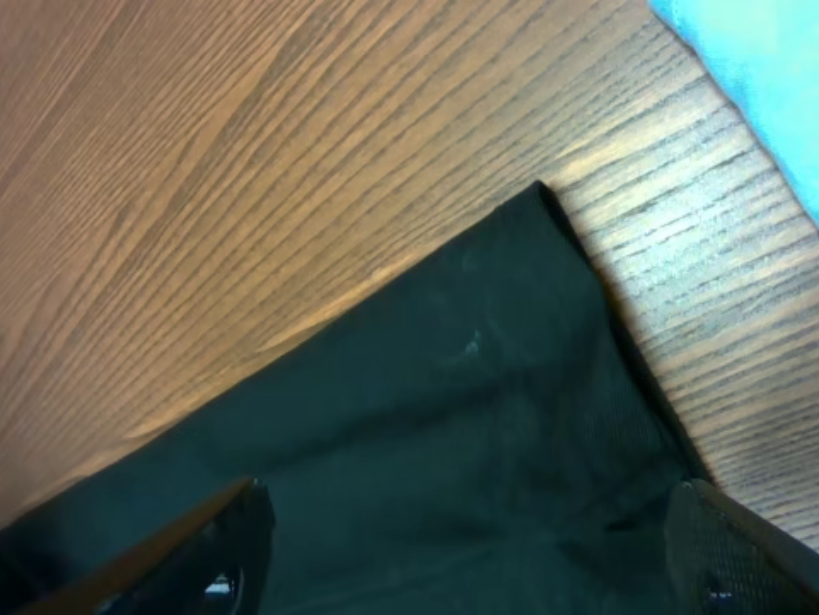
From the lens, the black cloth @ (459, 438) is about twenty-one centimetres away.
